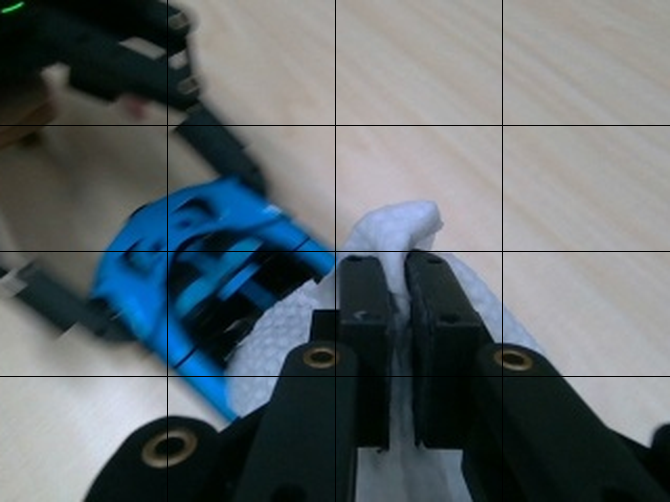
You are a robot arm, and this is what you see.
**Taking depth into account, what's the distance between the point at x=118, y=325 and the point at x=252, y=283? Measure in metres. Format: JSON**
{"result_m": 0.045}

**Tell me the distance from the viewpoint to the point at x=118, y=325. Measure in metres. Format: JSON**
{"result_m": 0.144}

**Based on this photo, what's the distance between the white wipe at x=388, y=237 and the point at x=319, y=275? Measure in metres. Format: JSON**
{"result_m": 0.055}

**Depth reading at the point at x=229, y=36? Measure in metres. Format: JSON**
{"result_m": 0.248}

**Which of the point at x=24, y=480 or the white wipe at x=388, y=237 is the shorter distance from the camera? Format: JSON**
{"result": "white wipe at x=388, y=237"}

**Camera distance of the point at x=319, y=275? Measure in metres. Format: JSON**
{"result_m": 0.146}

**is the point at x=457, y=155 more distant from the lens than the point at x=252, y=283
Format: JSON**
{"result": true}

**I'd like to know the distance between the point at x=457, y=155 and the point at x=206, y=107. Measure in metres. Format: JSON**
{"result_m": 0.110}

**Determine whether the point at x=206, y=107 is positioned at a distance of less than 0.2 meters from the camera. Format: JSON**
{"result": true}

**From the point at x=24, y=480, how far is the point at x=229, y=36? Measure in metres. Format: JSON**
{"result_m": 0.219}

